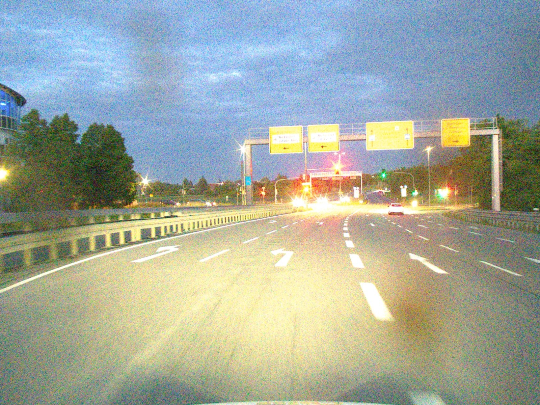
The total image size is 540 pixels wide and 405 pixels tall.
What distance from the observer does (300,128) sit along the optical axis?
50.5 metres

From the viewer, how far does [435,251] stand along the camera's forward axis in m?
19.1

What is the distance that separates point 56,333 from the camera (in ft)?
21.1

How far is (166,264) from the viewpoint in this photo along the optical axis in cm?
1335

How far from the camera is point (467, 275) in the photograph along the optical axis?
12426 millimetres

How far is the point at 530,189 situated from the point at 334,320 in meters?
45.5

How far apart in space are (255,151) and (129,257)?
34.8 metres

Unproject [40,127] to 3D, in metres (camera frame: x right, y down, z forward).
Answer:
(-23.71, -7.39, 56.21)

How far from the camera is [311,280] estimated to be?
433 inches

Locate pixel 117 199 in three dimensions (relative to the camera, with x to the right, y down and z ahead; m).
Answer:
(-20.72, -0.40, 73.99)

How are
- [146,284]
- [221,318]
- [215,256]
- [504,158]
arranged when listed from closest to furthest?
[221,318] → [146,284] → [215,256] → [504,158]

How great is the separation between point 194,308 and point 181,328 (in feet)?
4.00

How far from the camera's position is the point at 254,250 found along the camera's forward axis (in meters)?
17.7

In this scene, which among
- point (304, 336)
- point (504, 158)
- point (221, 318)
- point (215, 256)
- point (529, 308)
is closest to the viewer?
point (304, 336)

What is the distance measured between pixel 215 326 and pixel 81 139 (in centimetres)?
7766

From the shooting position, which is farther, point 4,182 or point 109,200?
point 109,200

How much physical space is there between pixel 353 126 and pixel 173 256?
117 feet

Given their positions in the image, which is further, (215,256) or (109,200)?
(109,200)

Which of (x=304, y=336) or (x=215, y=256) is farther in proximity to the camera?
(x=215, y=256)

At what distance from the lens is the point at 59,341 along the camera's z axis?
614 cm

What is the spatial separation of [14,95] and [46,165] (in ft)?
86.7

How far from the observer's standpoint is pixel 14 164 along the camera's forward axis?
2169 inches

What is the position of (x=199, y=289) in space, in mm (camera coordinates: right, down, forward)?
(-1253, 1466, 9662)
